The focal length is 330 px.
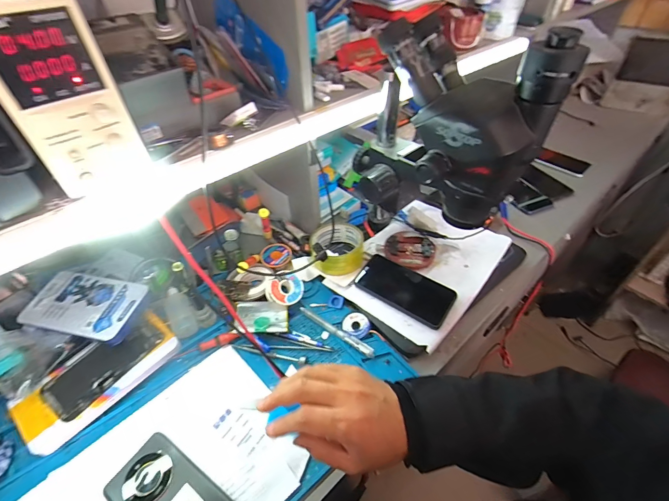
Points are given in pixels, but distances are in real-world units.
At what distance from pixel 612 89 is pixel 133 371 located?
1314 mm

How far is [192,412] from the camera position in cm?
42.2

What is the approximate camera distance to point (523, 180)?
752 millimetres

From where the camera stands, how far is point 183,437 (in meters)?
0.399

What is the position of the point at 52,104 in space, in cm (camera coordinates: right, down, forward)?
(-23.3, -12.0, 27.2)

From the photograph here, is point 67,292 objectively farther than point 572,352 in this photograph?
No

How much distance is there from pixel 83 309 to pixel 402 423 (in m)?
0.455

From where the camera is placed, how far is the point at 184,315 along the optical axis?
497 mm

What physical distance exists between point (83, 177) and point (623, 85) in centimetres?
132.9

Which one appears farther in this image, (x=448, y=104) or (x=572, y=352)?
(x=572, y=352)

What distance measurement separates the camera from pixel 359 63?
55.1 centimetres

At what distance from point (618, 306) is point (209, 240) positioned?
1.600 meters

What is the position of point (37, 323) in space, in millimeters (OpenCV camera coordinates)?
(-417, 102, 463)

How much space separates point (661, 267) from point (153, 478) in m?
1.681

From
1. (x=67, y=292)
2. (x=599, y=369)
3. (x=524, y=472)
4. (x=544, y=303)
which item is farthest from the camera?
(x=544, y=303)

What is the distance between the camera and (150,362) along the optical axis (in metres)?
0.456

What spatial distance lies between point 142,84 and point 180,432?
1.320ft

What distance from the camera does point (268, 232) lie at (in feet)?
1.855

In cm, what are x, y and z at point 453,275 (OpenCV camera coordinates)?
(20.0, 4.3, 55.5)

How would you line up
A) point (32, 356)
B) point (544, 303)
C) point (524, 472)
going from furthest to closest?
point (544, 303) → point (32, 356) → point (524, 472)

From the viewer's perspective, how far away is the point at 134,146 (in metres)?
0.331

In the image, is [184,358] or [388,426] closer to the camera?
[388,426]

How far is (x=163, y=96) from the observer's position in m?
0.364
